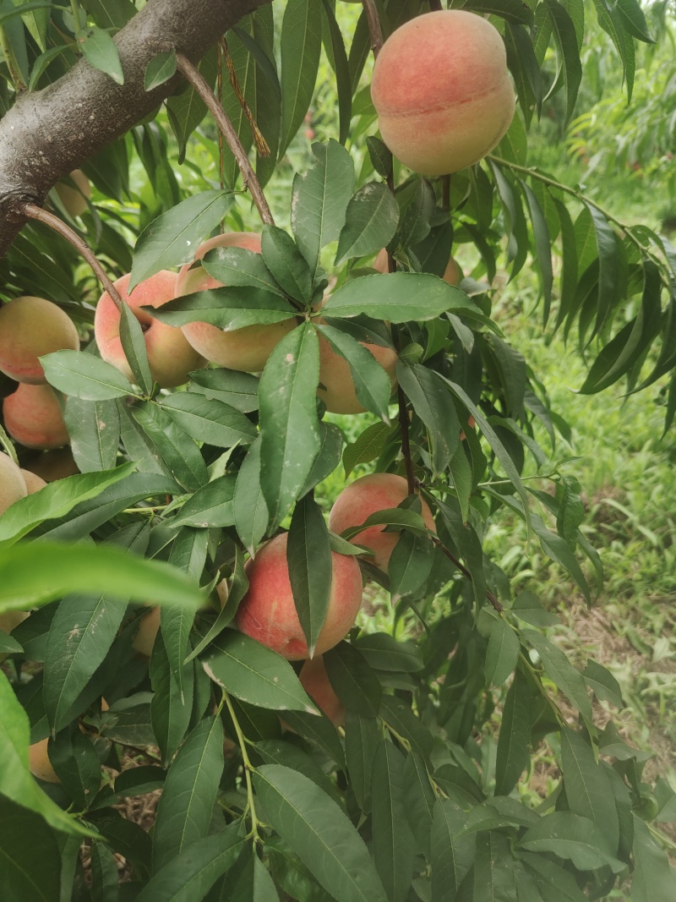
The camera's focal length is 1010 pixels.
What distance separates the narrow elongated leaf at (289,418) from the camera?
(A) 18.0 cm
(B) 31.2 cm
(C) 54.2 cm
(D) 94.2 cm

C

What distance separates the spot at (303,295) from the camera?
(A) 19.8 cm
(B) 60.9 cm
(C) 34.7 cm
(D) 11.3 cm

B

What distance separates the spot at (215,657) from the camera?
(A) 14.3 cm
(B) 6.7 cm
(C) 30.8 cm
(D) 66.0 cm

D

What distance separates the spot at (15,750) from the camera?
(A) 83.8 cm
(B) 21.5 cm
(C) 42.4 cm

C

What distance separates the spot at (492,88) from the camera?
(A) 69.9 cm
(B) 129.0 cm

A

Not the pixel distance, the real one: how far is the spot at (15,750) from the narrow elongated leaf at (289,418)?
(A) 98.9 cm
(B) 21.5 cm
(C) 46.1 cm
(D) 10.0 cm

B

